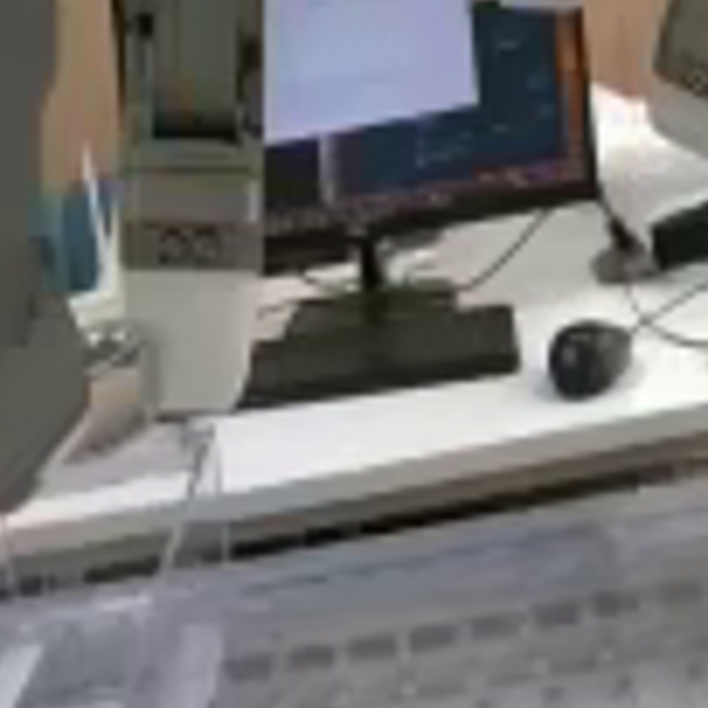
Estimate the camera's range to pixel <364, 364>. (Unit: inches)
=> 35.9 in.
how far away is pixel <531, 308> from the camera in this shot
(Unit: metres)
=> 1.049 m.
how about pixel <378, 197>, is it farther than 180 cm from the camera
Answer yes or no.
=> No.
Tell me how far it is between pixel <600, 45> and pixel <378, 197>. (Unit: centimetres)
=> 157.1 cm.
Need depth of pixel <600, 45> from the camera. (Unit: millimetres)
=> 2444 mm.
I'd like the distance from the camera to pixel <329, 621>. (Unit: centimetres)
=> 39.6 cm.
